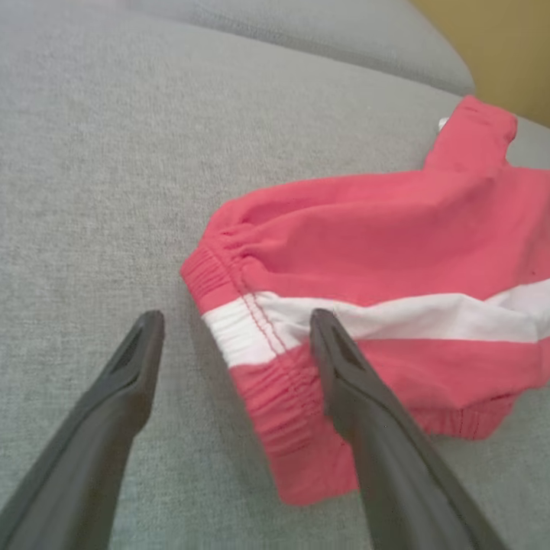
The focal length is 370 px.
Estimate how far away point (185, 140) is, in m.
0.211
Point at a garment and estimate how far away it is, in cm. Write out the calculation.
Position in the image: (423, 250)
Endpoints: (360, 175), (478, 438)
Size in pixels = sqrt((478 - 360)^2 + (438 - 175)^2) = 288 px
Actual size: about 12.6 cm
Distance = focal length * actual size / size in pixels = 370 * 12.6 / 288 = 16.2 cm
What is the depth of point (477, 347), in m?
0.144
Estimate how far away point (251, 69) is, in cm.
28.9
